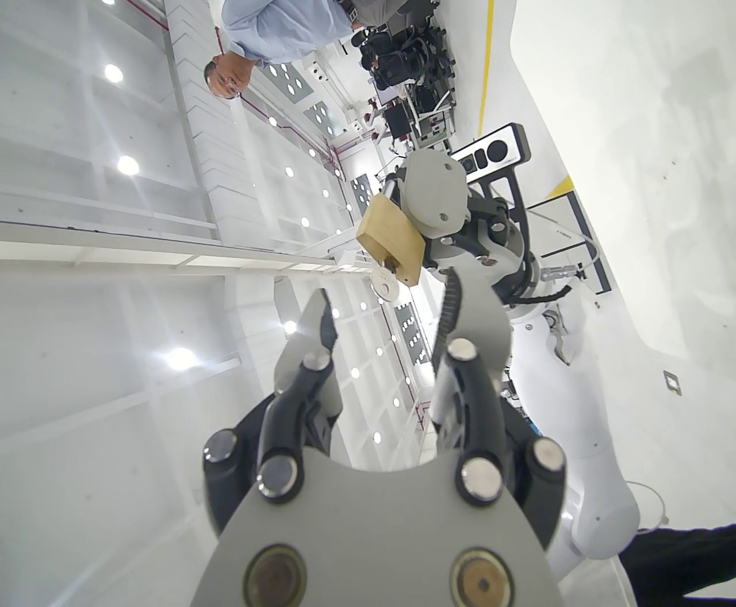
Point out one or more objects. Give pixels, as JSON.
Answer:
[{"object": "silver key", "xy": [386, 286]}]

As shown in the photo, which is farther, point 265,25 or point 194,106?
point 194,106

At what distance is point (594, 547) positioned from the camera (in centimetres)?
31.0

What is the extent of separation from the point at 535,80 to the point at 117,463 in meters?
3.656

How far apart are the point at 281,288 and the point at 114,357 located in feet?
8.302

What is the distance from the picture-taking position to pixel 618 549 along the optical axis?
0.311m

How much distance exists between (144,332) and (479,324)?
3635 millimetres

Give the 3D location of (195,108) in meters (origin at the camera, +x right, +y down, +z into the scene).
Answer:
(-2.493, -2.502, 3.592)

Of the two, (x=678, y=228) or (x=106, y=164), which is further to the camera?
(x=106, y=164)

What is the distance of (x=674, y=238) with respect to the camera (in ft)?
1.008

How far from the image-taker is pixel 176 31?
3.536m

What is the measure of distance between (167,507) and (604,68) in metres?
3.912

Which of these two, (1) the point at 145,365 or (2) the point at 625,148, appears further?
(1) the point at 145,365

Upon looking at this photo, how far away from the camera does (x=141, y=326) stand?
2.719 meters

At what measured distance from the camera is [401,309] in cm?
734.7

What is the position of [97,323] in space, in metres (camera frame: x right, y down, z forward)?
(-2.643, 0.328, 2.395)

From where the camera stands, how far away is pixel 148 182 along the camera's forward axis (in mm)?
3049

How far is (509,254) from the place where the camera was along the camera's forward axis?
7.99 inches
